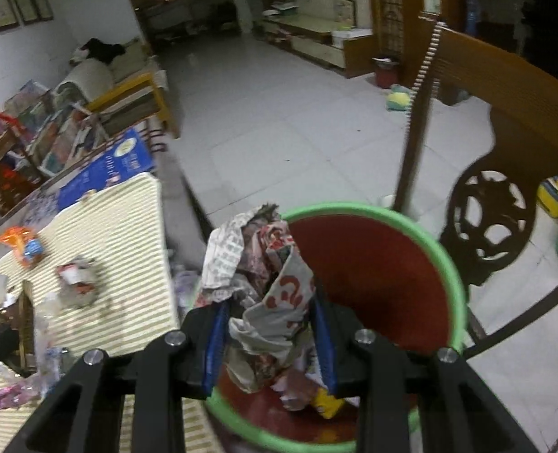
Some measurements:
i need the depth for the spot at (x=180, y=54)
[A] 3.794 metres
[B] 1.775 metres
A
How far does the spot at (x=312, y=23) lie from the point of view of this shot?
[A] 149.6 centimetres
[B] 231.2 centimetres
B
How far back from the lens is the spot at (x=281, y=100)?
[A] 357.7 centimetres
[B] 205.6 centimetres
B
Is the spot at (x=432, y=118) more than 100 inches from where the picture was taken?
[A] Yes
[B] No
B
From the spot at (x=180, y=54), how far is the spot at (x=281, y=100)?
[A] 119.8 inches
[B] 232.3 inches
A
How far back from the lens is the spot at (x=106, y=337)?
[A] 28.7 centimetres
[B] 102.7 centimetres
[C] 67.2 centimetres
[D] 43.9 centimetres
A
